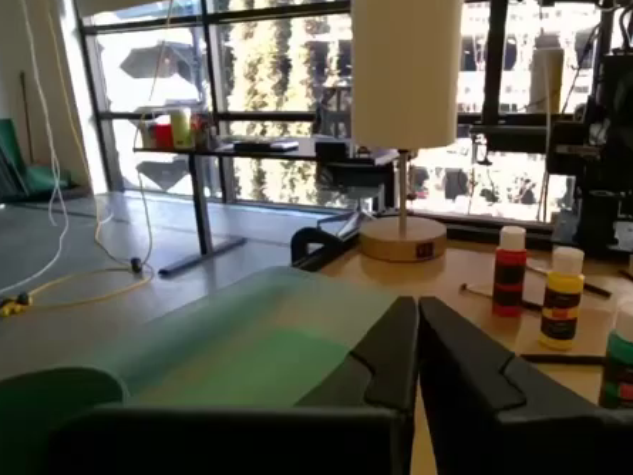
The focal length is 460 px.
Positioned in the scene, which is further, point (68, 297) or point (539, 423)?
point (68, 297)

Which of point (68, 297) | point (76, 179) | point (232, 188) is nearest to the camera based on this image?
point (68, 297)

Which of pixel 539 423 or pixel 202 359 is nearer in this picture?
pixel 539 423

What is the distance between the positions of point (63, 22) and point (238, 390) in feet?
16.473

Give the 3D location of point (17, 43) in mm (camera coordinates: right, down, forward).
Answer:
(-2679, -1756, 4468)

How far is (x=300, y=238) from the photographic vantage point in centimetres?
73.5

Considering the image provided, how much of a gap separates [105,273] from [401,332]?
10.553 ft

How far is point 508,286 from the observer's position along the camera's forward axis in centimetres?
49.4

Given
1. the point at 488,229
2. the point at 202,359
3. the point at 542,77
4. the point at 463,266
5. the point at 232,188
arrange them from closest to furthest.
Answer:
the point at 202,359 < the point at 463,266 < the point at 488,229 < the point at 542,77 < the point at 232,188

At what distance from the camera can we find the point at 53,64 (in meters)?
4.519

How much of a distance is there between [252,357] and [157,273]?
266.1 cm

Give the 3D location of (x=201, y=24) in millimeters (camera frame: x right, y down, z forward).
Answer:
(-978, -1828, 4074)

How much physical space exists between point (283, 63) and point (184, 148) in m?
1.665

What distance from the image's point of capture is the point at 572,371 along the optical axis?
396mm

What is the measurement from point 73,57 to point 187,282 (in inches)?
117.49

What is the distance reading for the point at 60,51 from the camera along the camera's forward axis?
4.475 m

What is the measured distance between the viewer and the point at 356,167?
87.93 inches

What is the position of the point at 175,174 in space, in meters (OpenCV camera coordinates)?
(-1.299, -0.591, 4.476)

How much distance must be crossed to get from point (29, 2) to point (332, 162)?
12.722ft

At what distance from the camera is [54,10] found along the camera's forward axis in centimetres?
436.0

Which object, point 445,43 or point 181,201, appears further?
point 181,201

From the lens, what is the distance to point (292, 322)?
0.508 m

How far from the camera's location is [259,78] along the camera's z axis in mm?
3987
